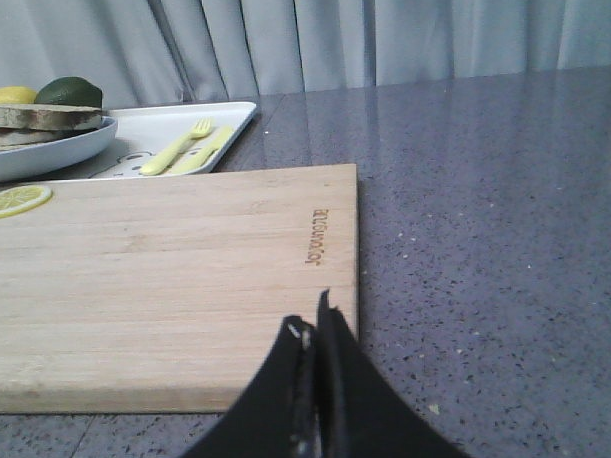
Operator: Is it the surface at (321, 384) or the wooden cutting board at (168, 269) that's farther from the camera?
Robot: the wooden cutting board at (168, 269)
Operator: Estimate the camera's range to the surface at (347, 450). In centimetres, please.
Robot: 6.4 cm
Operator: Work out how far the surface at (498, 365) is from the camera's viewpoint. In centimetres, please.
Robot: 21.6 cm
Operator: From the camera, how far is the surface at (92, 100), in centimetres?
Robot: 65.0 cm
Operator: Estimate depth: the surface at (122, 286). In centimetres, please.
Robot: 27.4 cm
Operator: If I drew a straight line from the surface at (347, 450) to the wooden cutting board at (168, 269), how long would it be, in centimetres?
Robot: 23.6 cm
